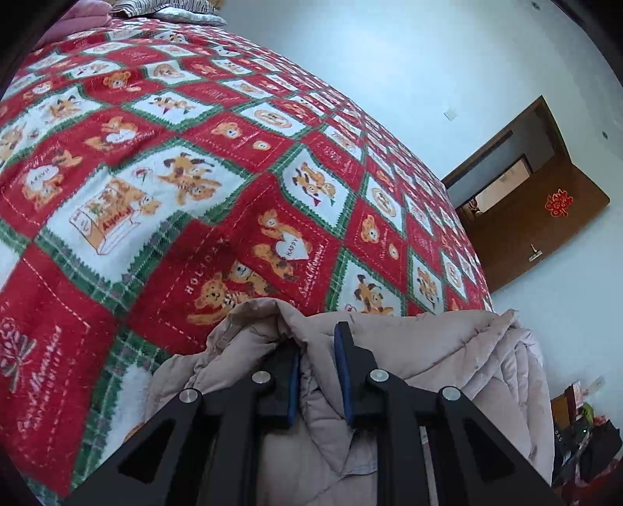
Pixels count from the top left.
Can you see whether the point at (392, 439) or the point at (389, 104) is farther from the camera?

The point at (389, 104).

distance from the point at (421, 195) to the point at (392, 439)?

Approximately 60.5 cm.

At what distance from the camera does the point at (482, 150) appear?

Approximately 160.5 cm.

Order the point at (251, 396) and the point at (421, 195) by distance to the camera: which is closest?

The point at (251, 396).

Find the distance between the point at (284, 83) and the camera.

Approximately 43.2 cm.

Any idea how far the point at (251, 396) is from the point at (184, 161)?

Approximately 16.6 cm.

The point at (482, 150) is how far from the point at (284, 83)?

Approximately 211.1 cm.

At what distance from the camera does the point at (184, 161) appear?

Approximately 14.9 cm.

